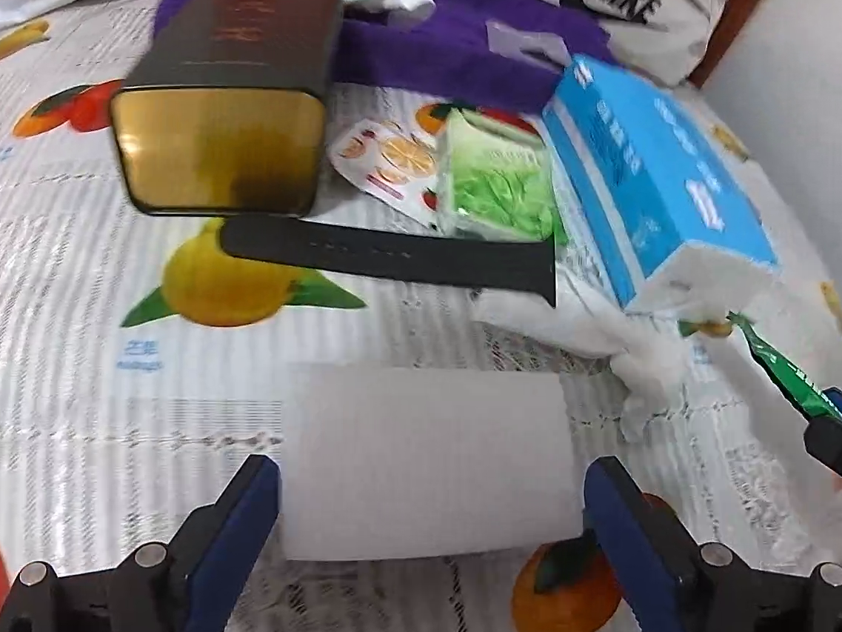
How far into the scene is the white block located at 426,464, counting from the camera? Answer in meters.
0.116 m
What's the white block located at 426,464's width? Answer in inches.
2.0 in
